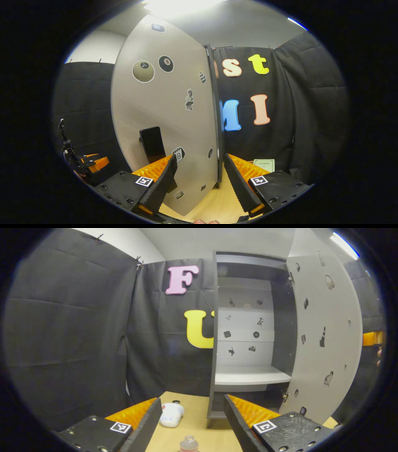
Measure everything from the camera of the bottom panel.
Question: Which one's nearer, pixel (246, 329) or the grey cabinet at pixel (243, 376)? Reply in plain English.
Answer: It looks like the grey cabinet at pixel (243, 376) is nearer.

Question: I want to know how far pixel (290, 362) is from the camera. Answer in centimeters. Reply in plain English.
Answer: It's 49.2 cm away.

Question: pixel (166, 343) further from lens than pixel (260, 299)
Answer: yes

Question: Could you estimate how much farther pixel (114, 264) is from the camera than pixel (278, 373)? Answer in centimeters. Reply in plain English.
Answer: 24.7 cm more distance.

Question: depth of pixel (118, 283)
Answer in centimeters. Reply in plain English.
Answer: It's 87.4 cm away.

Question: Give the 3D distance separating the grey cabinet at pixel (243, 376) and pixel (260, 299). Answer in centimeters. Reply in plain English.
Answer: They're about 56.2 cm apart.

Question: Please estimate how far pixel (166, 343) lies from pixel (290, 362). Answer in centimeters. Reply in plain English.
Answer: Roughly 84.5 cm in a straight line.

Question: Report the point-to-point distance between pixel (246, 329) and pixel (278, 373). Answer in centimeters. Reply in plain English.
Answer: Around 35.8 cm.

